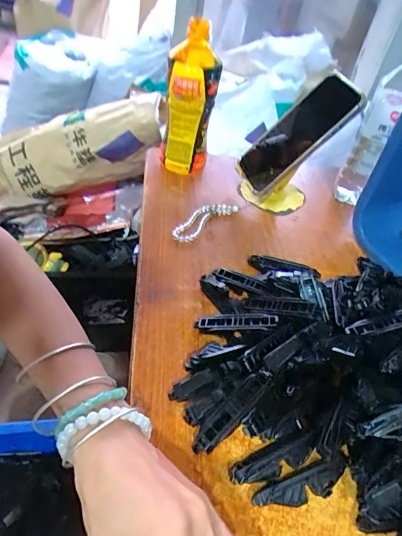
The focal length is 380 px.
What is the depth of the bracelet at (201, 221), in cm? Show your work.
Edge pixels: (175, 241), (230, 204)
Physical size ~ 8.5 cm
Size in the image = sqrt((230 - 175)**2 + (241 - 204)**2) = 66 px
Depth = focal length * physical size / size in the image = 380 * 8.5 / 66 = 48.9 cm
